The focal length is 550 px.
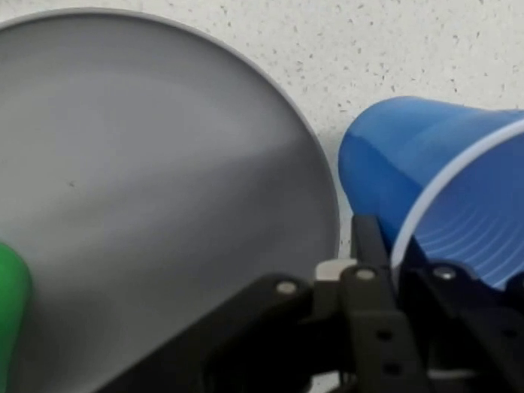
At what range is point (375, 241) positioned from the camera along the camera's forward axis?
0.149 metres

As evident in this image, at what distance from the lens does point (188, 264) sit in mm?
338

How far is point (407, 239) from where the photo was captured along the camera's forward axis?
14.5cm

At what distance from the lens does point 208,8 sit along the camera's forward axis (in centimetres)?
29.4

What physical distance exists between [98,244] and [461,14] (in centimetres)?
24.8

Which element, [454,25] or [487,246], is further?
[454,25]

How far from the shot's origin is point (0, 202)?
310 mm

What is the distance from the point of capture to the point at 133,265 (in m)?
0.333

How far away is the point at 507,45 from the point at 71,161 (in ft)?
0.852

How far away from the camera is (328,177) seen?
0.330 m

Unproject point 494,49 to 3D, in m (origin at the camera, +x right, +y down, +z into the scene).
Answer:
(0.137, -0.086, 0.322)

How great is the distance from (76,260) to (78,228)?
0.068 feet

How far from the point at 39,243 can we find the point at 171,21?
0.147 m

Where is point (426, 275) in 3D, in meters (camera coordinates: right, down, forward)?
(0.039, 0.019, 0.129)

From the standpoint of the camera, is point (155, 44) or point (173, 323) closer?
point (155, 44)

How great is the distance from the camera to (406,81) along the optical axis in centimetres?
32.1

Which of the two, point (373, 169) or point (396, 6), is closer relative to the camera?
point (373, 169)
